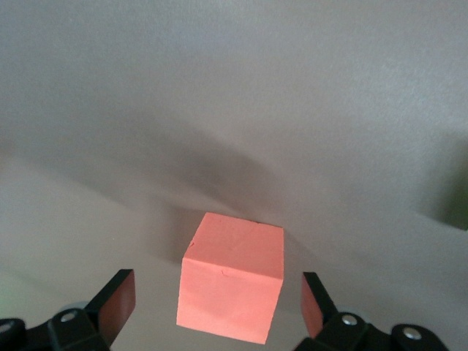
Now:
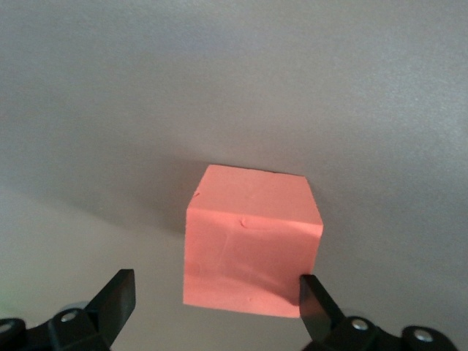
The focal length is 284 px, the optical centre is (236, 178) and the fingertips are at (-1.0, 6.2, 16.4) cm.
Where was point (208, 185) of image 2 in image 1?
[201, 235]
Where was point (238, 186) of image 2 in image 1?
[225, 237]
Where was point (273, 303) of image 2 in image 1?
[248, 334]
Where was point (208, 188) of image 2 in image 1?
[202, 238]
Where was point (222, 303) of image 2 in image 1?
[207, 328]
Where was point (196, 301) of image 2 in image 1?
[187, 324]
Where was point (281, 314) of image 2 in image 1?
[252, 341]
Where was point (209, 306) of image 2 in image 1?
[196, 328]
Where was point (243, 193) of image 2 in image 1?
[228, 244]
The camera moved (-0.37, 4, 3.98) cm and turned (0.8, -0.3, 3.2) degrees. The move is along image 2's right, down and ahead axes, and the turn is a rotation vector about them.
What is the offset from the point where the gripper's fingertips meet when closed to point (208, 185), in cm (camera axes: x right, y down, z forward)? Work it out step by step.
Match in image 1: (201, 235)
Lens distortion: small
With the camera's turn undone = (201, 235) rotated by (-0.8, 0.3, -3.2) degrees = (206, 241)
Disparity in y = 241 - 185 = 56 px
Pixels from centre = 241 - 178 = 63 px
Depth = (focal length · move down - pixels from centre · move ahead) / disparity = (284 · 4 - 63 · 3.98) / 56 = (1136 - 250.74) / 56 = 885.26 / 56 = 15.8 cm
Right of the camera = (x - centre x) · depth / focal length = (208 - 236) · 15.8 / 284 = -1.6 cm
Down from the camera = (y - centre y) · depth / focal length = (185 - 178) · 15.8 / 284 = 0.4 cm
From the fingertips = (right, down, depth) - fingertips = (-1.6, 0.4, 15.8) - (-1.0, 6.2, 16.4) = (-0.6, -5.8, -0.6) cm
Would closing now pinch that exact spot? no
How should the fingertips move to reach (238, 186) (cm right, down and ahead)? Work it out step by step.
Match in image 1: (225, 237)
Lens distortion: small
With the camera's turn undone = (225, 237) rotated by (-0.8, 0.3, -3.2) degrees = (230, 242)
Disparity in y = 242 - 186 = 56 px
Pixels from centre = 242 - 178 = 64 px
Depth = (focal length · move down - pixels from centre · move ahead) / disparity = (284 · 4 - 64 · 3.98) / 56 = (1136 - 254.72) / 56 = 881.28 / 56 = 15.7 cm
Right of the camera = (x - centre x) · depth / focal length = (238 - 236) · 15.7 / 284 = 0.1 cm
Down from the camera = (y - centre y) · depth / focal length = (186 - 178) · 15.7 / 284 = 0.4 cm
From the fingertips = (right, down, depth) - fingertips = (0.1, 0.4, 15.7) - (-1.0, 6.2, 16.4) = (1.1, -5.8, -0.7) cm
Would closing now pinch that exact spot? no
